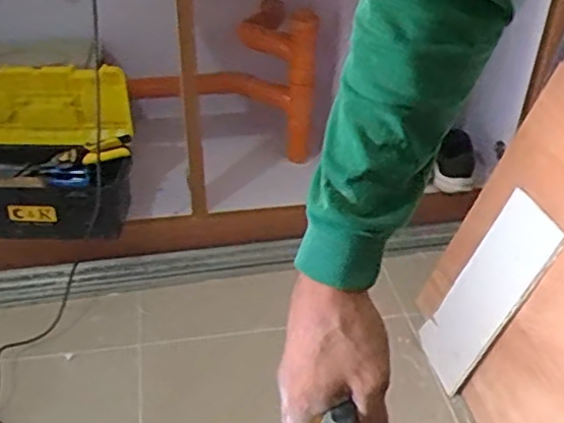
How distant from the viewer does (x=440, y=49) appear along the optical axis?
16.42 inches

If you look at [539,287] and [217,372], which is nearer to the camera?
[539,287]

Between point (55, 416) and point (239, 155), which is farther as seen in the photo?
point (239, 155)

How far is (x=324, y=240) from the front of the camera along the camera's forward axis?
453mm

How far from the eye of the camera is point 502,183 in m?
1.247

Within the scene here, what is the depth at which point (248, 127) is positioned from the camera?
1.798 m

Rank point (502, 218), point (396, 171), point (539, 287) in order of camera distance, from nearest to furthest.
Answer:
1. point (396, 171)
2. point (539, 287)
3. point (502, 218)

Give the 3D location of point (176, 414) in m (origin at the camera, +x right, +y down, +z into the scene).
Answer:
(-0.199, 0.382, 1.185)

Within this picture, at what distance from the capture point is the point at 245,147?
177.9 centimetres

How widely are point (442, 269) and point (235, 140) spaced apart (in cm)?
70.8

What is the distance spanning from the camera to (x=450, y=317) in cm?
132.2

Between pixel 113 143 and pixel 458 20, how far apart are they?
1153mm

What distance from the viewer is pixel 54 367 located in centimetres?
129.4

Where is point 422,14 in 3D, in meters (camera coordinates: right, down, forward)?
(0.088, -0.124, 0.404)

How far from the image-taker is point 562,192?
1105mm

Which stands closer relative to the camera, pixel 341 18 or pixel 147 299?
pixel 147 299

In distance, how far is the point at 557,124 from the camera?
1.159 m

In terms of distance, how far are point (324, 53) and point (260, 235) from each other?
0.494m

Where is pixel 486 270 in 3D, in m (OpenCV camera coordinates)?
(0.406, 0.118, 1.279)

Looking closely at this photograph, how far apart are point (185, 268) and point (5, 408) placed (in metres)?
0.496

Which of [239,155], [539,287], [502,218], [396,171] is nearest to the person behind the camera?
[396,171]

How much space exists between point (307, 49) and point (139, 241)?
63.3 centimetres

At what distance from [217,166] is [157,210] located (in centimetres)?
24.1
